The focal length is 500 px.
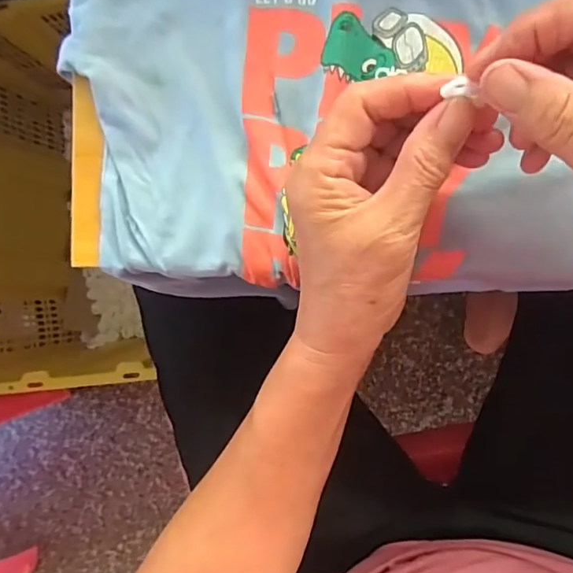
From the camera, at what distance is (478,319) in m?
0.712

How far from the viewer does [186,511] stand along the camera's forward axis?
11.58 inches

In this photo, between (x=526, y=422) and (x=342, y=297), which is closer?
(x=342, y=297)

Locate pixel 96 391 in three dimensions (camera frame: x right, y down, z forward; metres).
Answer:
(-0.312, 0.178, 0.909)

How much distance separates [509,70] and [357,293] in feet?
0.349

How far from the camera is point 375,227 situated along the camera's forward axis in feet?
0.685

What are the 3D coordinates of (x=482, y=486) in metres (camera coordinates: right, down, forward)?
(0.169, 0.170, 0.412)

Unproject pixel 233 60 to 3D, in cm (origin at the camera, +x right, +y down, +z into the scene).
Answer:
(-2.8, -12.9, 29.4)

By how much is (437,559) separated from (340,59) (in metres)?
0.331

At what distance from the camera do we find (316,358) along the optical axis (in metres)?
0.242

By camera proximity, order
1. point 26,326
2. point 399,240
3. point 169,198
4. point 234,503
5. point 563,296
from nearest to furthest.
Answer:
point 399,240
point 234,503
point 169,198
point 563,296
point 26,326

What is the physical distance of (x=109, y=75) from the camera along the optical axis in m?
0.302

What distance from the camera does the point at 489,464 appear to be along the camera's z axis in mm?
412

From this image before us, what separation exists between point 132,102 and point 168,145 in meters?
0.030

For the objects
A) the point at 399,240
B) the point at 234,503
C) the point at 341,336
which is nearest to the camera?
the point at 399,240

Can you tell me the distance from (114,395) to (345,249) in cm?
78.2

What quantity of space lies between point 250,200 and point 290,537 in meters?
0.194

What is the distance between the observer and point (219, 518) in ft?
0.922

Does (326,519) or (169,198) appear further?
(326,519)

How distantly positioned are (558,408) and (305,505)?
22.4 cm

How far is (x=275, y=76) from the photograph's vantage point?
0.949 feet

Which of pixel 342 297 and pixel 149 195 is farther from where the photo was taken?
pixel 149 195

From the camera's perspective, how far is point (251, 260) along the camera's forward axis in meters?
0.292
